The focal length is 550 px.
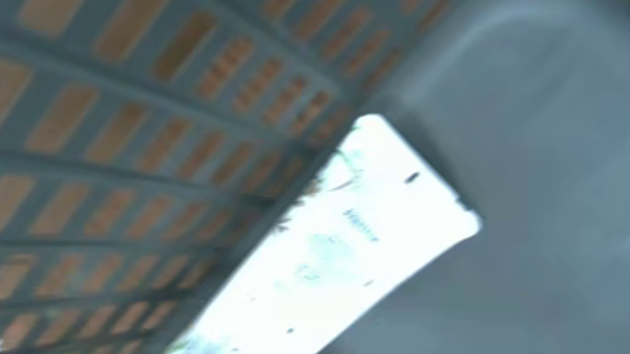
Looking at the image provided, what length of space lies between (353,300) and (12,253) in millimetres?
149

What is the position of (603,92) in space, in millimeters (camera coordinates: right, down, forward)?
(132, -38, 258)

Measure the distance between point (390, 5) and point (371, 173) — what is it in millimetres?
76

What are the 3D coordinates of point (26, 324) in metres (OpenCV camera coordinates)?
(-0.122, 0.062, 0.224)

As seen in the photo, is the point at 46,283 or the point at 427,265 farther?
the point at 427,265

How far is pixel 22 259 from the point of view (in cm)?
19.3

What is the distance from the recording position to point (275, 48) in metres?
0.205

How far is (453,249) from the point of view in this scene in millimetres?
276

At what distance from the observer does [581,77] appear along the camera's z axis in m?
0.262

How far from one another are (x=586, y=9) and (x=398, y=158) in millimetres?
107

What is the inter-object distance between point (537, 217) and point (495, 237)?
22 millimetres

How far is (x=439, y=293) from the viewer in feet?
0.904

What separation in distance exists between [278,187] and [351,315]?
0.243 feet

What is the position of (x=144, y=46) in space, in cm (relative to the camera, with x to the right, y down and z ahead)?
(-5.0, -3.8, 16.3)

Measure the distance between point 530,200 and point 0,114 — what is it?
224 mm

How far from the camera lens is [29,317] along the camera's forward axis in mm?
223

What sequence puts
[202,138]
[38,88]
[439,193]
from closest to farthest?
[38,88], [202,138], [439,193]

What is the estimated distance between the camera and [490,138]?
0.275 metres

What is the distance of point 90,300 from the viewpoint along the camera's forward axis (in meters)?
0.245

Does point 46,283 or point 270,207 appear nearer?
point 46,283

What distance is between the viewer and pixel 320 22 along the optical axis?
21.1 centimetres

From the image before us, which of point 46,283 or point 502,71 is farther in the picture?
point 502,71

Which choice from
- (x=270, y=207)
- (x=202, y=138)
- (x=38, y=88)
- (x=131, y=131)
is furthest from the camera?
(x=270, y=207)
